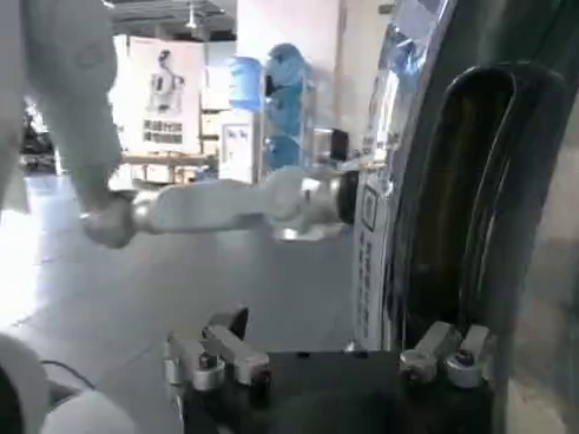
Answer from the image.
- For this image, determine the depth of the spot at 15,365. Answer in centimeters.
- ~42.4 cm.
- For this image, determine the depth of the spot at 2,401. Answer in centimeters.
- ~39.1 cm.
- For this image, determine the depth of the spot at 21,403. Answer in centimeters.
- ~40.9 cm.
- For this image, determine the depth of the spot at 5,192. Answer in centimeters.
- ~34.9 cm.
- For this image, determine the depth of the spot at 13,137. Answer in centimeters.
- ~33.9 cm.
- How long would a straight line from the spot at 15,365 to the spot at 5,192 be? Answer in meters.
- ~0.200 m.
